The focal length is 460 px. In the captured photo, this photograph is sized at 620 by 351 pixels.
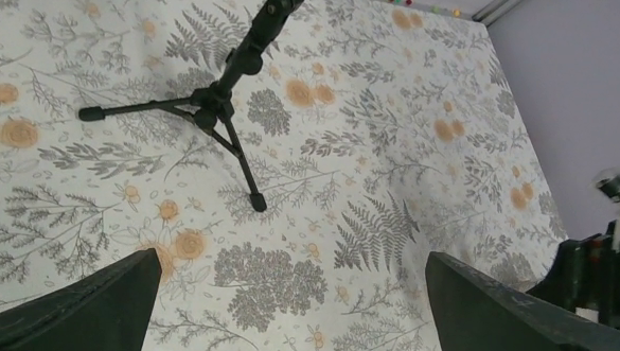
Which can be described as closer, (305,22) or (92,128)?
(92,128)

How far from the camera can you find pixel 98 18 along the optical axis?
471 mm

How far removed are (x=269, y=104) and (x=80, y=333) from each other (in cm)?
47.7

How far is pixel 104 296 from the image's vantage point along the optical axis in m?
0.10

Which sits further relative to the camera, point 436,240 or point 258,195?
point 436,240

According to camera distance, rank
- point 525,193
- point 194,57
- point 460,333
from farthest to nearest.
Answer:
point 525,193, point 194,57, point 460,333

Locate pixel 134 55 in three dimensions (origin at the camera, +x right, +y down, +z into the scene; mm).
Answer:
(-184, -125, 478)

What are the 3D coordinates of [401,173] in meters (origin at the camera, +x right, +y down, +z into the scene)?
(0.126, -0.002, 0.635)

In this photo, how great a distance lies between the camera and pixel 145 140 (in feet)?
1.48

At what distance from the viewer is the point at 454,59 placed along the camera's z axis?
0.82 metres

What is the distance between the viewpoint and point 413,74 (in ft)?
2.42

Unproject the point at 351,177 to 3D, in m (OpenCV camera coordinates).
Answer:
(0.052, 0.003, 0.581)

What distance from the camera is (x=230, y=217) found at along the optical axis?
46.8 cm

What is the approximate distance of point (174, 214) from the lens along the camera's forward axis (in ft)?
1.43

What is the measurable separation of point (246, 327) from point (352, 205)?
0.21 metres

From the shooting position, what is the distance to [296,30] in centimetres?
62.7

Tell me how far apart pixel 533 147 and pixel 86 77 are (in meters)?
0.79

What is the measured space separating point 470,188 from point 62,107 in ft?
1.85

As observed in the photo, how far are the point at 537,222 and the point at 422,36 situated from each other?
37.0 centimetres

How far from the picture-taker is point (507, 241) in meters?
0.71

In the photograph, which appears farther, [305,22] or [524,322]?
[305,22]

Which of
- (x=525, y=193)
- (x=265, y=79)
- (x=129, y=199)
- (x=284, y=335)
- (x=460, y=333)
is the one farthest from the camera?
(x=525, y=193)

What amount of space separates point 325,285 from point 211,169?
7.00 inches
